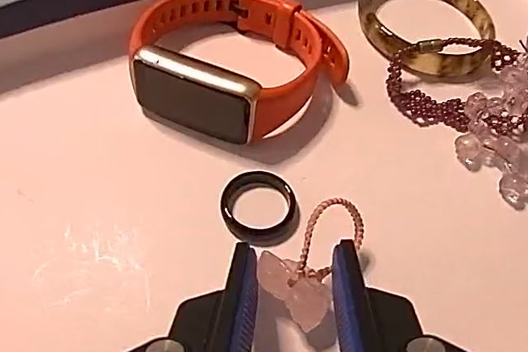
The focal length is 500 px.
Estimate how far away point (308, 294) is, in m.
0.13
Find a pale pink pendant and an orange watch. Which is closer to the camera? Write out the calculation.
Pale pink pendant: pixel (306, 296), depth ≈ 12.6 cm
Orange watch: pixel (198, 96), depth ≈ 14.7 cm
Compare the depths: 12.6 < 14.7
Closer: pale pink pendant
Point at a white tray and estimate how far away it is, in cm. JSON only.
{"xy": [46, 224], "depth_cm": 13.5}
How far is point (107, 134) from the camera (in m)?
0.16
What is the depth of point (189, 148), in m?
0.16
